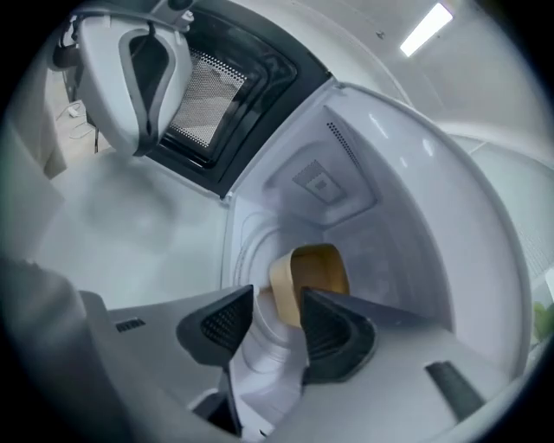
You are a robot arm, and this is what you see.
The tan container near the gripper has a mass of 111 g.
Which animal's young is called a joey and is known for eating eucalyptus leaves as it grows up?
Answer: That animal is the koala.
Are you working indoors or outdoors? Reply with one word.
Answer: Indoors
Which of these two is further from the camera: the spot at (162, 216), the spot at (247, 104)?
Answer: spot at (162, 216)
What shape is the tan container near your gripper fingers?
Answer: It is a squarish, open-topped tub with rounded corners.
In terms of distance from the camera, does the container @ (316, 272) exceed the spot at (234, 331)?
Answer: yes
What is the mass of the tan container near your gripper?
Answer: The tan container has a mass of 111 g.
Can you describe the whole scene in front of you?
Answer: My two dark gripper fingers are reaching into the white interior of what looks like an open microwave, with a tan container between or just beyond them. The open door has a dark frame and a perforated mesh window, and another white and black gripper is next to it. A bright light shines from the ceiling at the upper right.
